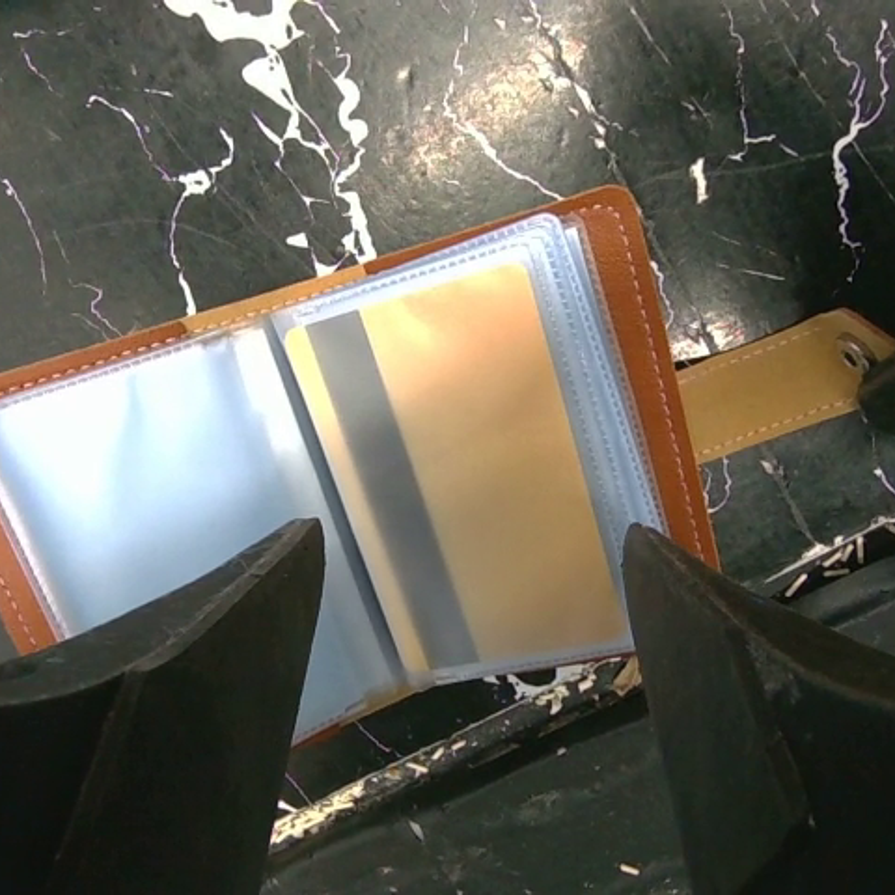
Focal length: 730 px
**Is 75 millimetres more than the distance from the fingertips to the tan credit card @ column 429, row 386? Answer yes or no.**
Yes.

